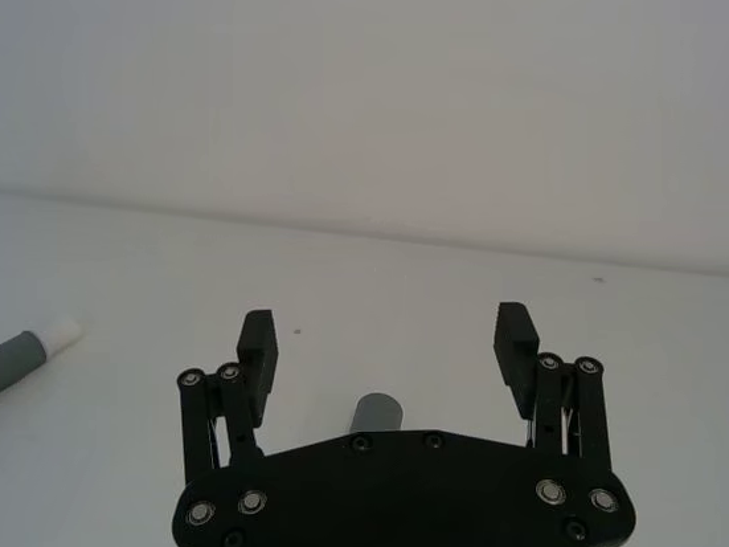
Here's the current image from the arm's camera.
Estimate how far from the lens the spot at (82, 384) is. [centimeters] 33.5
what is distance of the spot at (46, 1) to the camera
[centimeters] 44.2
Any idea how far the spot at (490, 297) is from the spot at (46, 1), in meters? 0.457
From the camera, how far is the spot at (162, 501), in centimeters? 27.3
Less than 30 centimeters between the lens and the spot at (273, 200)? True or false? False.
